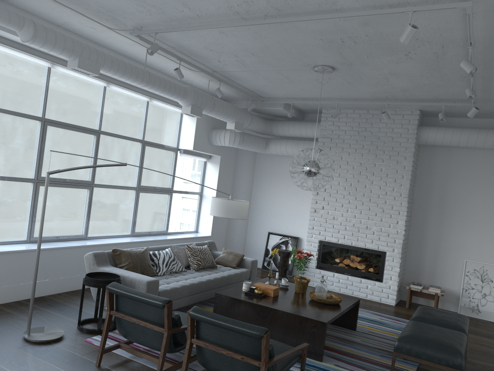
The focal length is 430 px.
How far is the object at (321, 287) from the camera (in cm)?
511.3
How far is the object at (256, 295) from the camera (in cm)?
493.8
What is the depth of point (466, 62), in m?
3.863
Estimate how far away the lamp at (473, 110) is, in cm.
561.2
